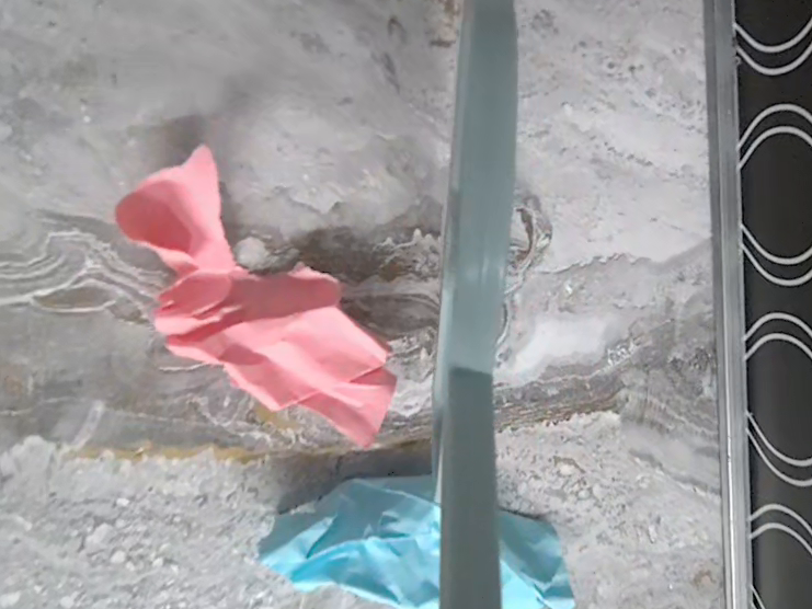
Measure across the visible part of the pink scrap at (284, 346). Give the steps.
Physical size ≈ 8.0 cm
Opposite edges: (133, 191), (375, 440)
Size in the image = √((375 - 133)² + (440 - 191)²) = 347 px
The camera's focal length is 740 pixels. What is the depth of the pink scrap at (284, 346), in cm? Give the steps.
Depth = focal length · physical size / size in the image = 740 · 8.0 / 347 = 17.1 cm
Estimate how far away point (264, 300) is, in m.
0.188
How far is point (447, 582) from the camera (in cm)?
9.1
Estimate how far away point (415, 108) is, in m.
0.210
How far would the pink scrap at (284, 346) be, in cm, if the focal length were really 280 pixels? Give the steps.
Depth = focal length · physical size / size in the image = 280 · 8.0 / 347 = 6.5 cm
